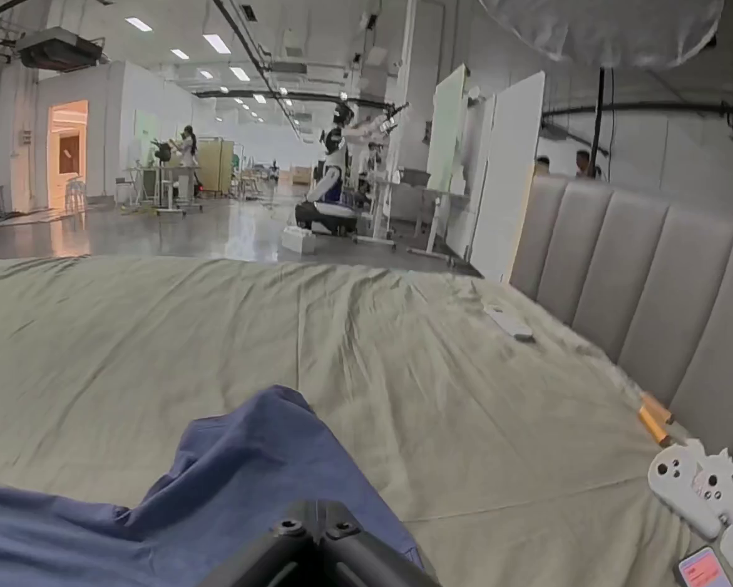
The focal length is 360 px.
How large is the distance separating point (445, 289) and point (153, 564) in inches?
32.31

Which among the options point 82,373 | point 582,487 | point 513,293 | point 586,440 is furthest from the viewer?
point 513,293

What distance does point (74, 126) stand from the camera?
501.9 centimetres

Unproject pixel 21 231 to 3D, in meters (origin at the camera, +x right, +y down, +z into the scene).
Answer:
(-5.096, -1.224, 3.620)

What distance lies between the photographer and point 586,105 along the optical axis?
658.2 cm

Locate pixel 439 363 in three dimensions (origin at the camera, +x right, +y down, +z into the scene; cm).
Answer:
(10.9, 9.9, 50.9)

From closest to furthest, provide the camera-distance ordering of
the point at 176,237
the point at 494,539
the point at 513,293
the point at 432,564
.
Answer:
the point at 432,564 < the point at 494,539 < the point at 513,293 < the point at 176,237

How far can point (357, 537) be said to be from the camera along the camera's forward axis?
7.6 centimetres

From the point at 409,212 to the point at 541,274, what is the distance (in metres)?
4.831

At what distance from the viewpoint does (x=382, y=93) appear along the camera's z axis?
261.11 inches

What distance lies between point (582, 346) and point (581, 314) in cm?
10.6

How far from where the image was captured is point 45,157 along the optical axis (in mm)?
4813

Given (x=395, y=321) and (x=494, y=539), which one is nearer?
(x=494, y=539)

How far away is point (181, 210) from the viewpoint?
4902 mm

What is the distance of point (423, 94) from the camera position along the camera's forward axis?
17.458 feet

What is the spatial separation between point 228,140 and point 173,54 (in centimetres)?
242.3

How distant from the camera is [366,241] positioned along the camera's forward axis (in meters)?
4.048

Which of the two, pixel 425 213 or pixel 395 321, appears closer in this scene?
pixel 395 321

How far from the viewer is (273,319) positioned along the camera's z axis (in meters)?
0.570

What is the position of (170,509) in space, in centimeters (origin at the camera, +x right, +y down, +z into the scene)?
(-14.1, 15.4, 19.8)

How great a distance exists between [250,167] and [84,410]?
7.037 metres

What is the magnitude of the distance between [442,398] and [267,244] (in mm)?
3334

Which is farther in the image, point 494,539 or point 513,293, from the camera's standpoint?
point 513,293
